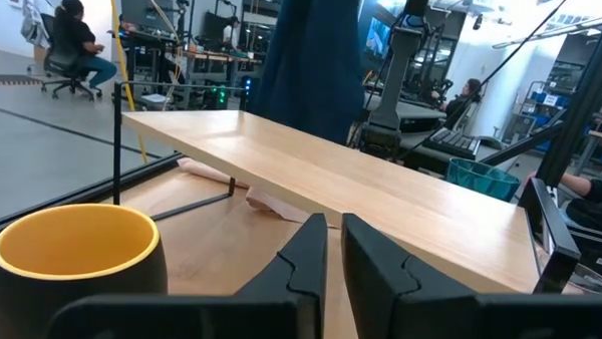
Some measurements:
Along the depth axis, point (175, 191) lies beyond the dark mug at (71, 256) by 0.286 m.
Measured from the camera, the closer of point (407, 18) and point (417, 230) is point (417, 230).
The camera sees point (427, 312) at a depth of 0.048 m.
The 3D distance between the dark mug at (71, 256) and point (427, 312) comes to 0.263 m.
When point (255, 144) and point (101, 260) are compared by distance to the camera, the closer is point (101, 260).
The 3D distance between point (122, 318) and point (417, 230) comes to 0.234 m.
